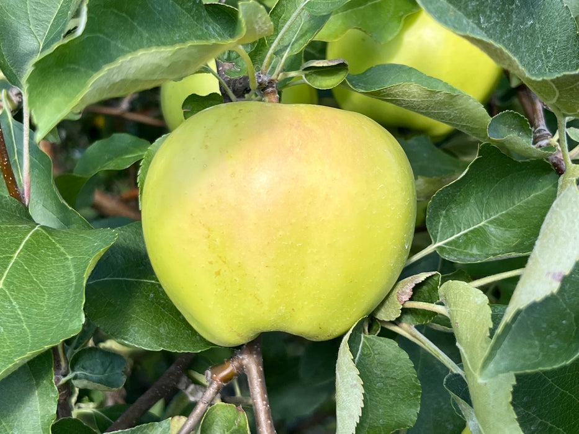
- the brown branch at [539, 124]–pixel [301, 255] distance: 13.1 centimeters.
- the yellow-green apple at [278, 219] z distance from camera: 24.1 centimeters.
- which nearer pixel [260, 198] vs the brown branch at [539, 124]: Pixel [260, 198].
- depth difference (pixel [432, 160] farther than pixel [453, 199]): 7.1 centimeters.
